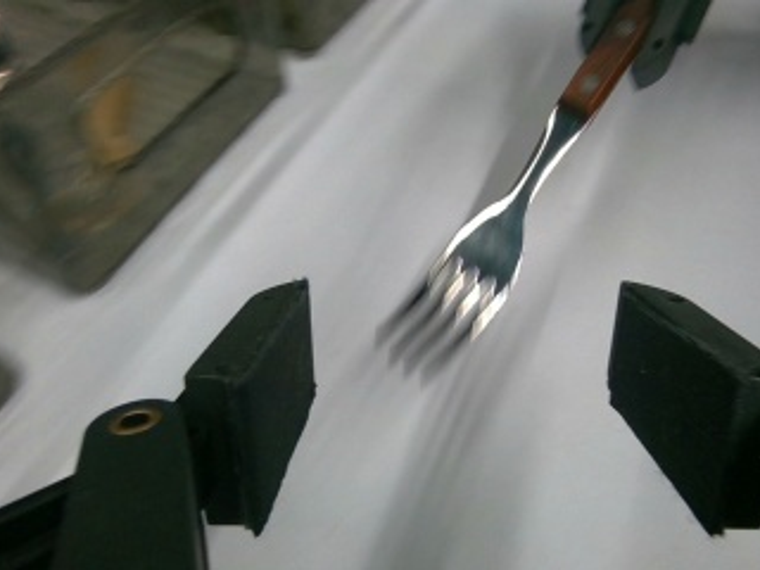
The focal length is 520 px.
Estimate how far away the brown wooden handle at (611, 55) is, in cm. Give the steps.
Physical size ≈ 1.4 cm
Edge pixels: (596, 45), (627, 66)
Size in pixels = √((627 - 596)² + (66 - 45)²) = 37 px
Distance = focal length · physical size / size in pixels = 520 · 1.4 / 37 = 19.7 cm
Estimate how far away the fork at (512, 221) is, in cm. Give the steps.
Physical size ≈ 13.7 cm
Edge pixels: (421, 348), (642, 44)
Size in pixels = √((642 - 421)² + (348 - 44)²) = 376 px
Distance = focal length · physical size / size in pixels = 520 · 13.7 / 376 = 18.9 cm
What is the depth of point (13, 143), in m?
0.14
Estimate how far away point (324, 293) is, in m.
0.20
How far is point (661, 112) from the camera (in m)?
0.27
